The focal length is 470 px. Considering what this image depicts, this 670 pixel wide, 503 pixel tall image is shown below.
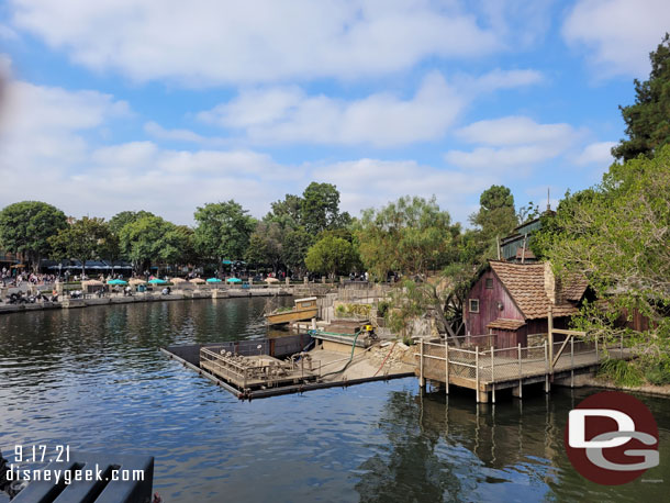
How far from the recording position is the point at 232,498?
1595 centimetres

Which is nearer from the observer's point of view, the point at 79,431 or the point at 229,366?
the point at 79,431

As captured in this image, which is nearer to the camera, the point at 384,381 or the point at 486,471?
the point at 486,471

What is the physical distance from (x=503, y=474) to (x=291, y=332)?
115ft

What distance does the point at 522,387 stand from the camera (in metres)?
27.8

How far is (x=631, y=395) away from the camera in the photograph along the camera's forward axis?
2705 centimetres

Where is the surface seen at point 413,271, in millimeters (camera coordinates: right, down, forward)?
(6163, 1595, 36812)

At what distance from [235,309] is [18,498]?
235ft

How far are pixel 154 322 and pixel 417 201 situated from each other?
1537 inches

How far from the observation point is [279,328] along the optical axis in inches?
2122

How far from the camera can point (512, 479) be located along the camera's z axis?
1736 centimetres

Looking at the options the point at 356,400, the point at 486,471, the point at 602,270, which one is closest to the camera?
the point at 486,471

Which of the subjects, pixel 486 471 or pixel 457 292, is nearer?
pixel 486 471

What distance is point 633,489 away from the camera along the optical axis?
16.6m

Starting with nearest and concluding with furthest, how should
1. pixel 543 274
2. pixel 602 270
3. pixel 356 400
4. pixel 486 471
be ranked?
pixel 486 471, pixel 602 270, pixel 356 400, pixel 543 274

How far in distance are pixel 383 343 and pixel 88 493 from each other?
31.0m

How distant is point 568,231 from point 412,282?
10.7 m

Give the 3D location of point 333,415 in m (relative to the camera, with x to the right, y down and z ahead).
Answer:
(-0.09, 8.51, 24.31)

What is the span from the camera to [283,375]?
1129 inches

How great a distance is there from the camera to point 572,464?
18.6m

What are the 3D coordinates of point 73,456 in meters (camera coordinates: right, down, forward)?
(-3.56, 2.78, 6.37)

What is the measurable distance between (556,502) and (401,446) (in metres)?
6.58

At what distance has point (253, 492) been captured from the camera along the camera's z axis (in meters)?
16.3
